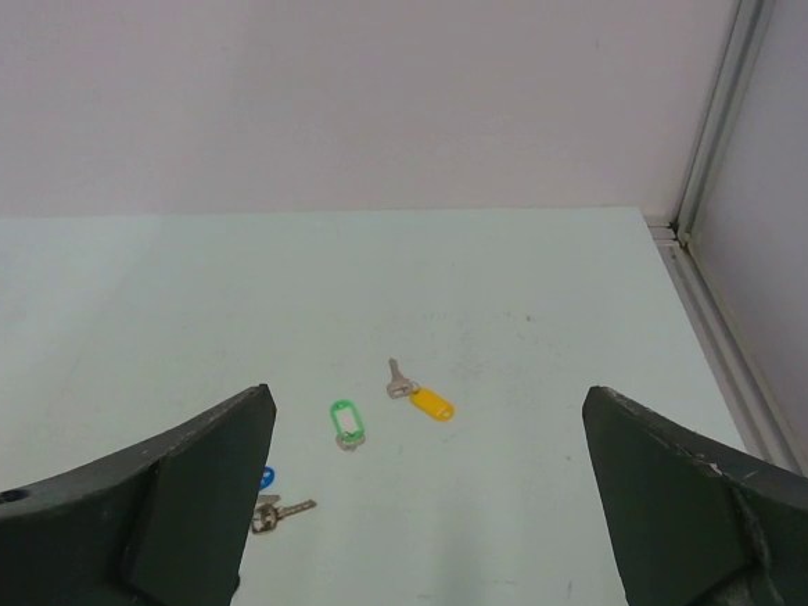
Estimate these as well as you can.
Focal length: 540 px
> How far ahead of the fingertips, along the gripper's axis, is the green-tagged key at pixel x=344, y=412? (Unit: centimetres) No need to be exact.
roughly 18cm
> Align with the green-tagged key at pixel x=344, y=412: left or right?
left
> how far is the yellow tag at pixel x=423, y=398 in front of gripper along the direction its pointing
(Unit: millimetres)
roughly 198mm
